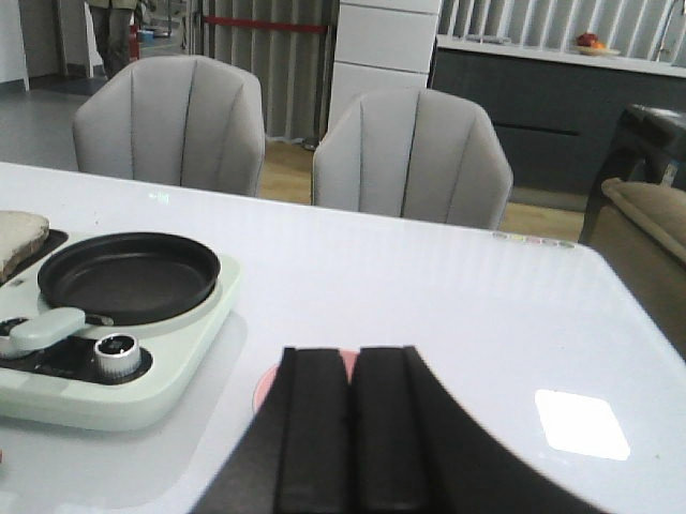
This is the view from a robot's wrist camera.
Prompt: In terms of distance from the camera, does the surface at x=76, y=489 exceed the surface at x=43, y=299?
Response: no

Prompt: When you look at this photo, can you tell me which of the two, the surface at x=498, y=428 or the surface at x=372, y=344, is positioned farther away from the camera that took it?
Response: Depth comparison of the surface at x=498, y=428 and the surface at x=372, y=344: the farther is the surface at x=372, y=344.

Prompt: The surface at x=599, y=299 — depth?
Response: The surface at x=599, y=299 appears at a camera distance of 0.732 meters.

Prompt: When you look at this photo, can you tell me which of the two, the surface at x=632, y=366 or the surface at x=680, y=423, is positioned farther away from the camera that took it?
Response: For the surface at x=632, y=366 versus the surface at x=680, y=423, the deeper object is the surface at x=632, y=366.

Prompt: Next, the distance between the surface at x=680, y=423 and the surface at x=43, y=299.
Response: The distance separating the surface at x=680, y=423 and the surface at x=43, y=299 is roughly 0.612 meters.

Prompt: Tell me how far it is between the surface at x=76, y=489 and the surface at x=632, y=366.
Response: Measured point to point, the surface at x=76, y=489 and the surface at x=632, y=366 are 0.560 meters apart.

